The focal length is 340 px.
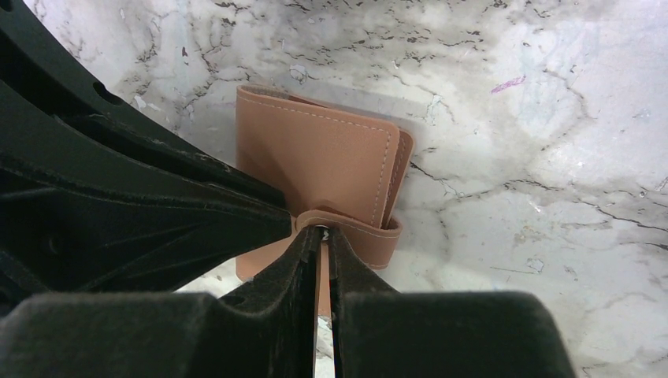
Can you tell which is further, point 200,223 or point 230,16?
point 230,16

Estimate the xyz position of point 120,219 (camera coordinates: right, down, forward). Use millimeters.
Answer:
(-64, 8, 101)

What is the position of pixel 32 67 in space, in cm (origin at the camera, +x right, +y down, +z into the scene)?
(-7.8, -3.2, 8.7)

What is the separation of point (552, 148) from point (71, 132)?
15.1 cm

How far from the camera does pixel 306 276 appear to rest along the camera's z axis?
0.347 feet

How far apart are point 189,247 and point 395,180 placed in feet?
0.28

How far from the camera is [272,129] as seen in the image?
5.68 inches

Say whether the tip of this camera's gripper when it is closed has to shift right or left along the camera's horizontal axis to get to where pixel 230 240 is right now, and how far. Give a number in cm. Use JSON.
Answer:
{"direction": "left", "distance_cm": 3.6}

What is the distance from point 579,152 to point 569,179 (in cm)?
1.1

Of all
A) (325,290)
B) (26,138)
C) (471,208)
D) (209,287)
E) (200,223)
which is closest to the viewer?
(26,138)

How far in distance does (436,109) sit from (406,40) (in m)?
0.03

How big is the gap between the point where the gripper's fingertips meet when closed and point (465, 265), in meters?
0.07

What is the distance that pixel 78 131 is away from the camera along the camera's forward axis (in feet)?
0.30

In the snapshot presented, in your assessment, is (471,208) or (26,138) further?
(471,208)

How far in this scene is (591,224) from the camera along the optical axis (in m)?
0.13

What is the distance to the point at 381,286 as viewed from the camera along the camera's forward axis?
0.08 metres

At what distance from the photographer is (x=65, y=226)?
3.77 inches

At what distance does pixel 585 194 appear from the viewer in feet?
0.41

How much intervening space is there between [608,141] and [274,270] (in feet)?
0.39

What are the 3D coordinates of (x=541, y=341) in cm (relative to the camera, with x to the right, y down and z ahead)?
(1.8, 1.3, 3.0)

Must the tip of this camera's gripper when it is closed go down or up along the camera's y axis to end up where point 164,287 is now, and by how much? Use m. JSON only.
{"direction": "down", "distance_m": 0.018}

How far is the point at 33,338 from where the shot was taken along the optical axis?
0.03 m

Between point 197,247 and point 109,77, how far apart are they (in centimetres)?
12.8

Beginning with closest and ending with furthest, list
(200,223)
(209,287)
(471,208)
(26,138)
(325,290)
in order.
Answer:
(26,138), (200,223), (471,208), (325,290), (209,287)

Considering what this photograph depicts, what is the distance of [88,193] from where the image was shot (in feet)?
0.28

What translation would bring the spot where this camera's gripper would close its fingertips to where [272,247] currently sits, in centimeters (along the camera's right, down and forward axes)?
(-2.7, 0.9, 2.2)

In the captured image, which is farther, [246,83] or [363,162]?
[246,83]
